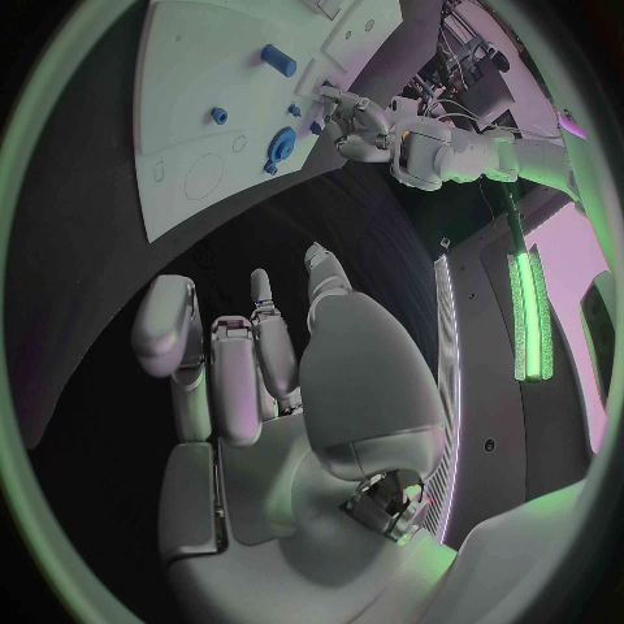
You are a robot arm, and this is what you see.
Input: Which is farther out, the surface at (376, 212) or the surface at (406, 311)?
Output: My answer is the surface at (376, 212).
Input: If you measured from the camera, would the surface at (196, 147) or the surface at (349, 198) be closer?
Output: I'd say the surface at (196, 147).
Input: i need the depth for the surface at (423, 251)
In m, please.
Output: 2.35 m.
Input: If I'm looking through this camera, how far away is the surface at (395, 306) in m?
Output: About 1.30 m from the camera.
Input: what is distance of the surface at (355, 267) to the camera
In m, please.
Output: I'd say 1.14 m.
